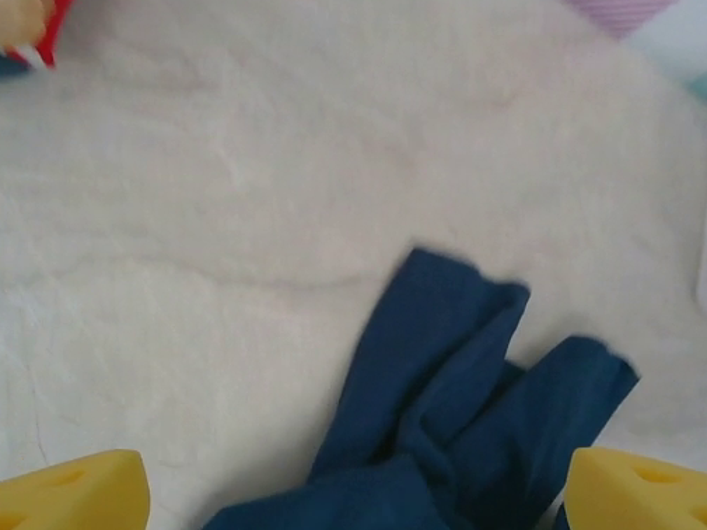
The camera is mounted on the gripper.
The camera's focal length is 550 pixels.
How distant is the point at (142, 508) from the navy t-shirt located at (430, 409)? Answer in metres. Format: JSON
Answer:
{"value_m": 0.264}
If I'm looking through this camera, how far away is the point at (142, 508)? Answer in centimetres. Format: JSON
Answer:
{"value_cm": 9.2}
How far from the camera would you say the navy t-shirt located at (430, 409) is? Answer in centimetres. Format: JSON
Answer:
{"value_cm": 33.8}
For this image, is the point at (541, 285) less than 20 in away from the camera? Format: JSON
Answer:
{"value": true}
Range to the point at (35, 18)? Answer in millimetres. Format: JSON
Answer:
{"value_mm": 249}
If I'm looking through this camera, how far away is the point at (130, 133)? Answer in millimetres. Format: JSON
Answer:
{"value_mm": 318}
